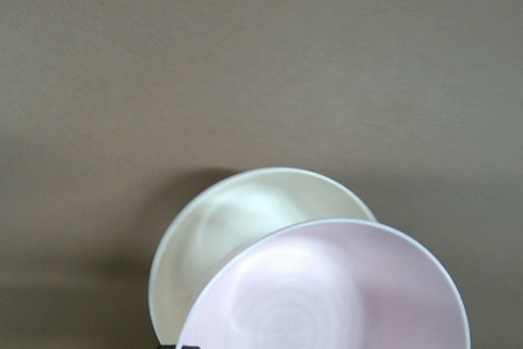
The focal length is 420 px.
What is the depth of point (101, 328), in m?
0.231
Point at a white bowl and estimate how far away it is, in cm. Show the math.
Position in the image: (254, 204)
Edge pixels: (148, 292), (330, 179)
Size in pixels = √((330 − 148)² + (292 − 179)²) = 214 px
Actual size ≈ 10.9 cm
Distance from the camera = focal length × actual size / size in pixels = 420 × 10.9 / 214 = 21.4 cm
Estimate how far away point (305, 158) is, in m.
0.224
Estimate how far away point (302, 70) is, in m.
0.214
